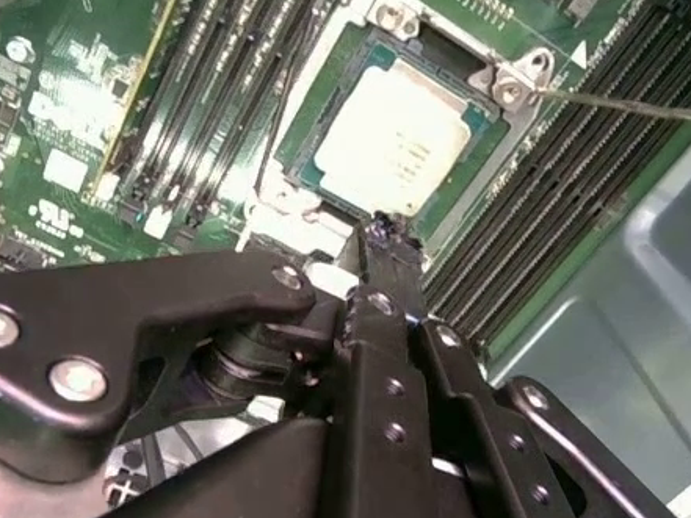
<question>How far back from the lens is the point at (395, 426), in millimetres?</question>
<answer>Around 85 millimetres.</answer>
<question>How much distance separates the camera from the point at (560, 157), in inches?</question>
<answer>Around 8.7 inches.</answer>
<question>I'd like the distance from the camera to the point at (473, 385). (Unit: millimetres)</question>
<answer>Around 114 millimetres.</answer>
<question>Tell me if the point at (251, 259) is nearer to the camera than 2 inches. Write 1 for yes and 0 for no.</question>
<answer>0</answer>
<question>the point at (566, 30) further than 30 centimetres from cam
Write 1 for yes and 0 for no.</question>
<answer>0</answer>
